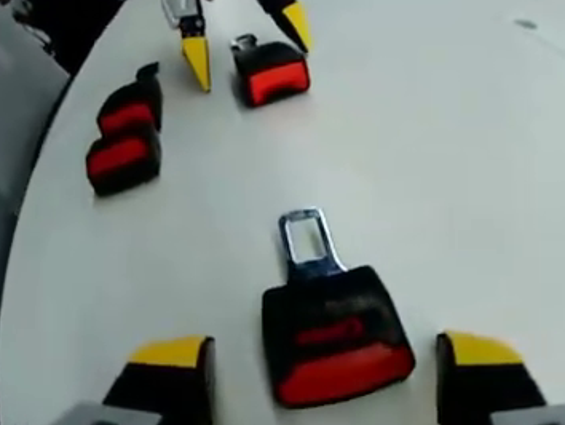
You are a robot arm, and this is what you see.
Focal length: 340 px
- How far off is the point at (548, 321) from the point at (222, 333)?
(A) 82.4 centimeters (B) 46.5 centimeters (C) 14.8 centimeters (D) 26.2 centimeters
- (C)
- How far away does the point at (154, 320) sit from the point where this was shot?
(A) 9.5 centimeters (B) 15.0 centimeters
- (B)
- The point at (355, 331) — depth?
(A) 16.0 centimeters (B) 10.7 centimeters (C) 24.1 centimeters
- (B)
